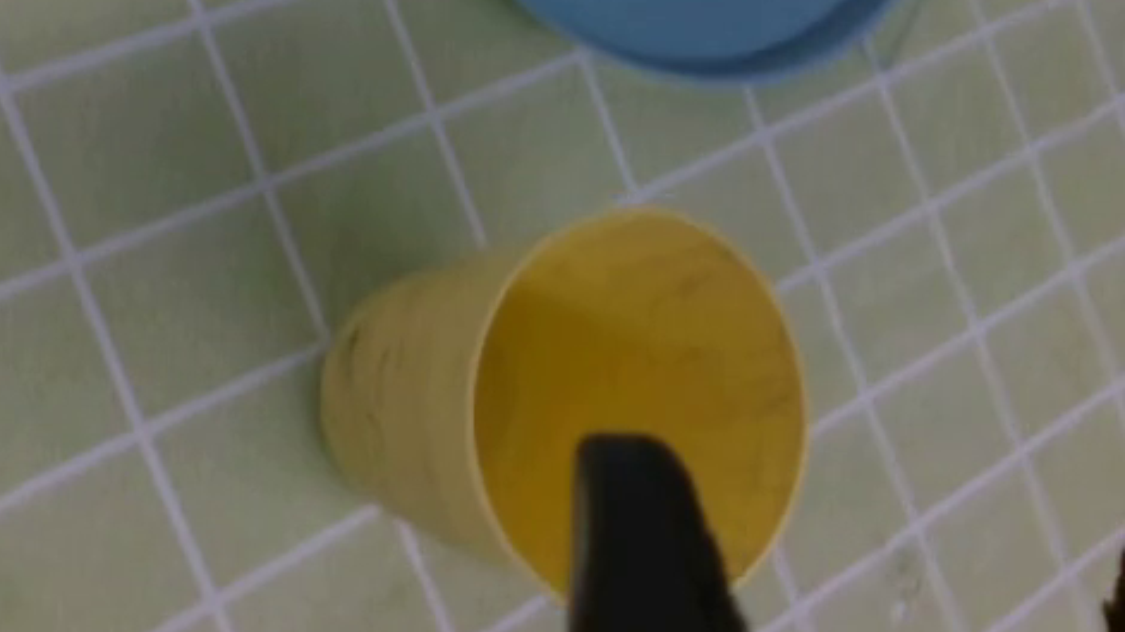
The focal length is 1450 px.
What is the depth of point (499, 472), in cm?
33.5
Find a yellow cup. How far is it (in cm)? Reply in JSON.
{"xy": [467, 381], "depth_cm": 24.8}
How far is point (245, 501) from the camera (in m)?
0.323
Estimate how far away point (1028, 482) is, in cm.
42.6
